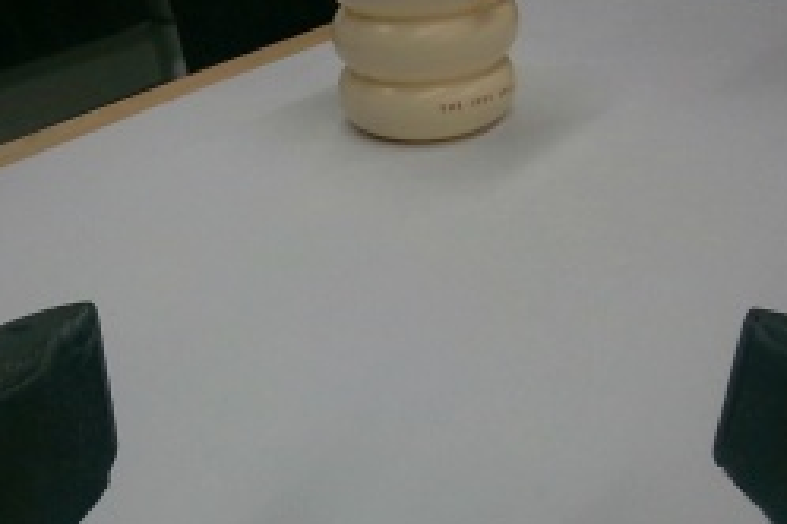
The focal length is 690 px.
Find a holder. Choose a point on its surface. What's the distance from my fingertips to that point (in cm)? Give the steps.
Where the fingertips would meet: pixel (428, 378), depth ≈ 11.2 cm
Holder: pixel (425, 64), depth ≈ 35.4 cm
Ahead = object depth - fingertip depth = 35.4 - 11.2 = 24.2 cm
Right of the fingertips ≈ 2.0 cm
Down from the fingertips ≈ -15.8 cm
Straight-line distance = sqrt(ahead^2 + right^2 + down^2) = sqrt(24.2^2 + 2.0^2 + (-15.8)^2) = 29.0 cm
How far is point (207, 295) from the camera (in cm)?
29.0
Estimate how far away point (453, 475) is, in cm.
20.3
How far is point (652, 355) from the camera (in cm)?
23.7
